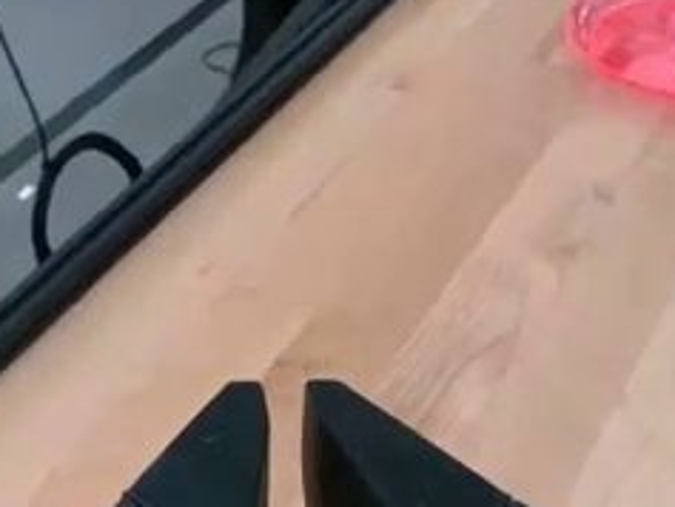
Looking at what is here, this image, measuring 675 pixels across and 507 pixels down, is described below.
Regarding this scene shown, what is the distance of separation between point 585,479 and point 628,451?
0.02 m

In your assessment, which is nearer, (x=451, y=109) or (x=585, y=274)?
(x=585, y=274)

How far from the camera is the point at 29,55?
2.37 meters

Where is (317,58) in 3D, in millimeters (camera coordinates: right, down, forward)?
(-16, -130, 625)

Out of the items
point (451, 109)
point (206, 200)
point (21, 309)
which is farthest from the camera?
point (451, 109)

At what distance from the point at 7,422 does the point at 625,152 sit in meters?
0.37

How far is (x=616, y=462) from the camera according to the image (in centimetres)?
39.9

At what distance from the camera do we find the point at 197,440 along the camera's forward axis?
8.6cm

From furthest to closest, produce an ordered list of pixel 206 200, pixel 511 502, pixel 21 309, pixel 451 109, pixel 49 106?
pixel 49 106 → pixel 451 109 → pixel 206 200 → pixel 21 309 → pixel 511 502

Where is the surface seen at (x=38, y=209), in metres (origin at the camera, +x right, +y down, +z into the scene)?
(-0.540, -0.080, 1.610)

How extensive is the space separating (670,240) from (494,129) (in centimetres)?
12.5

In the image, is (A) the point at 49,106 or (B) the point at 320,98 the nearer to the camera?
(B) the point at 320,98

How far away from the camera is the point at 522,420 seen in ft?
1.36

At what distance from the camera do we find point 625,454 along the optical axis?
0.40 m

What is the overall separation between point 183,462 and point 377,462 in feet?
0.06

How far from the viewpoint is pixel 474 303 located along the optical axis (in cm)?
46.8

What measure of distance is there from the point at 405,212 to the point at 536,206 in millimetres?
69

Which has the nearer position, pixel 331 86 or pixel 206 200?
pixel 206 200

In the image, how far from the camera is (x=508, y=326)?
457mm

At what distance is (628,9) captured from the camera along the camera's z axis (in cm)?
66.0

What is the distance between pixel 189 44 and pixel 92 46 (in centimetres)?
26.4

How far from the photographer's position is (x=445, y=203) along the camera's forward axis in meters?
0.52

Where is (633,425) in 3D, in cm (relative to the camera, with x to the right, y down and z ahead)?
(12.3, 7.3, 41.2)
